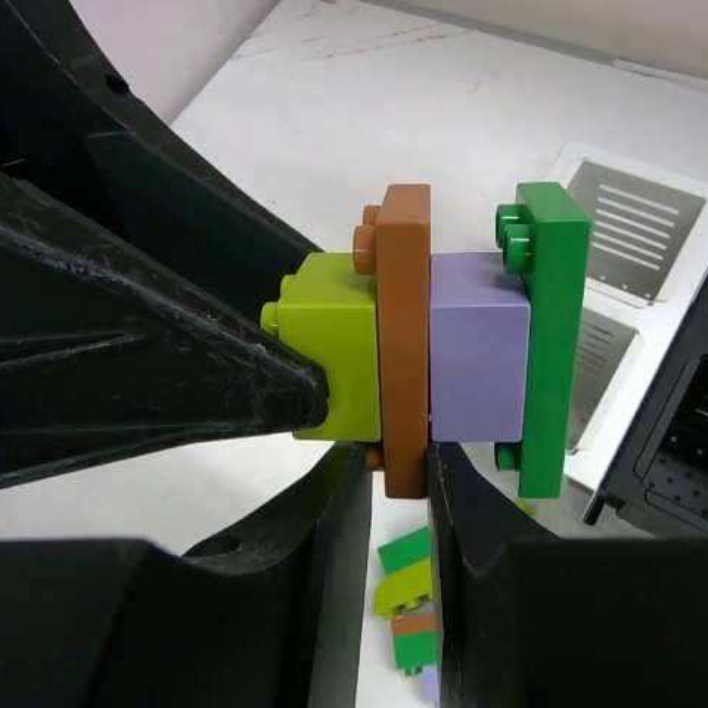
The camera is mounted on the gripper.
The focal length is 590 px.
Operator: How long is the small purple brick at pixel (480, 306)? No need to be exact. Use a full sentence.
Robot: The longest measurement of the small purple brick at pixel (480, 306) is around 0.04 m.
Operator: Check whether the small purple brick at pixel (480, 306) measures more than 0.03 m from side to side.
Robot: no
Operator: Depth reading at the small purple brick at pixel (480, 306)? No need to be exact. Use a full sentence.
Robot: The small purple brick at pixel (480, 306) appears at a camera distance of 0.11 m.
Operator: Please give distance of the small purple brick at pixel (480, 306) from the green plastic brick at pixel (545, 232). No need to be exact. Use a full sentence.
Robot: The 3D distance between the small purple brick at pixel (480, 306) and the green plastic brick at pixel (545, 232) comes to 0.02 m.
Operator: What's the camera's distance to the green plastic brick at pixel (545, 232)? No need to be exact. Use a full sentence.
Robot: Along the camera's viewing axis, the green plastic brick at pixel (545, 232) is 0.10 m out.
